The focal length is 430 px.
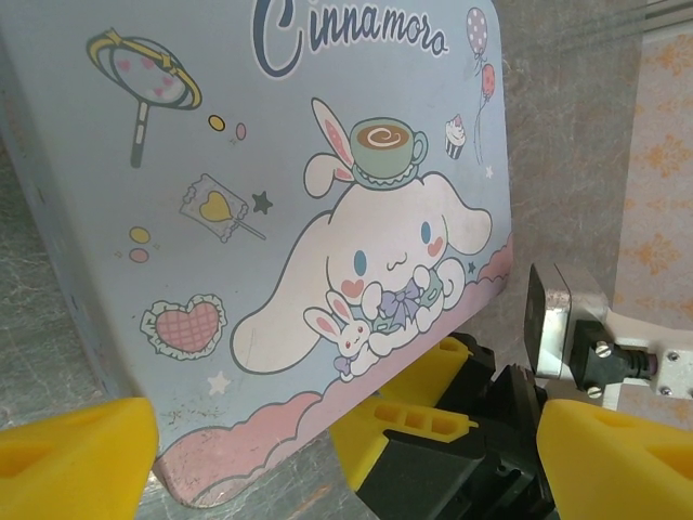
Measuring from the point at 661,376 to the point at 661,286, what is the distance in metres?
0.56

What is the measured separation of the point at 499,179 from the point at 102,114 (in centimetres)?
15.5

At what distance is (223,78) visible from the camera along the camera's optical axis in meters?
0.10

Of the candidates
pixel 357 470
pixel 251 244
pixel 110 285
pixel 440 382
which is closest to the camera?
pixel 110 285

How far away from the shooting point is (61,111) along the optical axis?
0.08 meters

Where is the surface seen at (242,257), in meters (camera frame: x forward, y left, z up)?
(0.105, 0.024, 0.001)

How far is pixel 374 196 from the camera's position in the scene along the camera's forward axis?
0.440 ft

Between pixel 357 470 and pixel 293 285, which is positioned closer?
pixel 293 285

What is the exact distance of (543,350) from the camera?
0.17 m

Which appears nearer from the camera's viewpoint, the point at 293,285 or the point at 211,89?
the point at 211,89

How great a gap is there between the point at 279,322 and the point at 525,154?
329 mm

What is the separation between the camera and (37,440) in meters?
0.07

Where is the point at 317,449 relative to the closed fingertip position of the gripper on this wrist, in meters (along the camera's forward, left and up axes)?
(0.139, 0.014, -0.068)

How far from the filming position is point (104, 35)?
81 mm

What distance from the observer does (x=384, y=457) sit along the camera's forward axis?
169mm

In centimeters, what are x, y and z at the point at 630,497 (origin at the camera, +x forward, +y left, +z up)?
(6.6, -4.5, -3.7)

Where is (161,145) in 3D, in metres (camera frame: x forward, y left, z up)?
(0.090, 0.038, 0.024)

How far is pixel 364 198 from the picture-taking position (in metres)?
0.13

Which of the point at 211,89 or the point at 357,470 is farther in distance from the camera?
the point at 357,470

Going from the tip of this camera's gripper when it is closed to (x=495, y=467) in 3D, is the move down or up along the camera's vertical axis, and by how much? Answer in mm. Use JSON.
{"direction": "down", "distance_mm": 44}

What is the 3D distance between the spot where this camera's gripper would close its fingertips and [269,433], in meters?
0.03

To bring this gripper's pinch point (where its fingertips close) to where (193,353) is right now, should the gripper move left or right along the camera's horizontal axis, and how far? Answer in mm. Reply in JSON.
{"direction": "left", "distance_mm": 36}

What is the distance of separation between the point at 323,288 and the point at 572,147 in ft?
1.38

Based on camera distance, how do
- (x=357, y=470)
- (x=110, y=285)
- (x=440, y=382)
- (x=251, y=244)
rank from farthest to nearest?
(x=440, y=382)
(x=357, y=470)
(x=251, y=244)
(x=110, y=285)

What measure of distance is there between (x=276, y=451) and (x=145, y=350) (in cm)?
4.9

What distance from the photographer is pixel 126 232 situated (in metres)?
0.09

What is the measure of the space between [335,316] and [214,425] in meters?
0.04
